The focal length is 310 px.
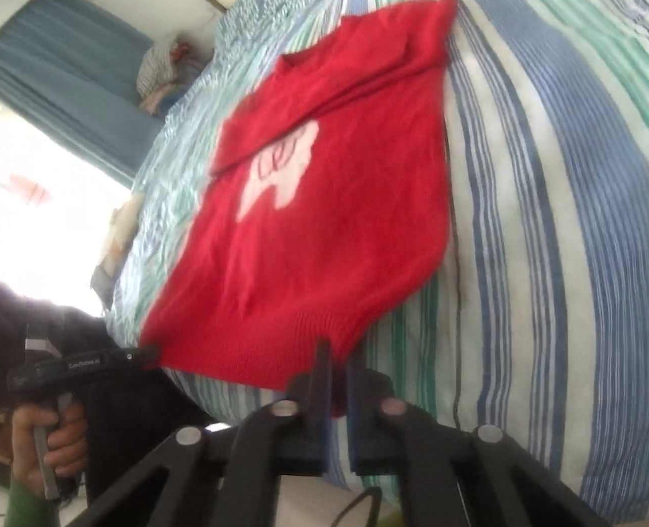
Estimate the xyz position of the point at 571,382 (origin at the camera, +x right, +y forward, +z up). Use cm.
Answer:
(10.8, 9.6, -5.3)

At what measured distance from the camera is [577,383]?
94mm

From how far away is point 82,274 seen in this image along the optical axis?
1.697 m

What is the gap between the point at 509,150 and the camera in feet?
0.490

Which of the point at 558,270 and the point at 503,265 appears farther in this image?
the point at 503,265

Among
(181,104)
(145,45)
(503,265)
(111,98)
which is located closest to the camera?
(503,265)

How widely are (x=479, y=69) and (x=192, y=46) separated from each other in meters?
2.529

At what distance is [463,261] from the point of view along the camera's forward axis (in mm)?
150

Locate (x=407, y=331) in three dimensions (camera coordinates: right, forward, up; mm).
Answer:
(44, 159, -36)

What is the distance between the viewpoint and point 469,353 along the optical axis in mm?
134

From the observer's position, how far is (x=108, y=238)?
2.605 ft

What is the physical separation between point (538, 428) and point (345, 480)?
0.125 m

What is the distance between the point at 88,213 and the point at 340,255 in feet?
7.491

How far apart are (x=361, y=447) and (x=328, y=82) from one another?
350mm

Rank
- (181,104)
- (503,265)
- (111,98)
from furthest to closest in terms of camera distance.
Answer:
(111,98) > (181,104) > (503,265)

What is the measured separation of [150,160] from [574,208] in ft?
4.613

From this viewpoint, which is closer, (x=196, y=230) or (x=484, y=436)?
(x=484, y=436)

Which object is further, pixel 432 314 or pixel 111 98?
pixel 111 98

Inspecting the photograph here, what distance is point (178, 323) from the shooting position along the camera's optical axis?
11.14 inches

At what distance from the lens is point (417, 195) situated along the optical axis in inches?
7.05

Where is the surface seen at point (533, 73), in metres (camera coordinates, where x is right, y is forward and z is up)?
(0.146, 0.150, 0.136)

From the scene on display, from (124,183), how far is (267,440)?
7.360 feet

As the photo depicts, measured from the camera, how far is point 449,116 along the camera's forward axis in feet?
0.620
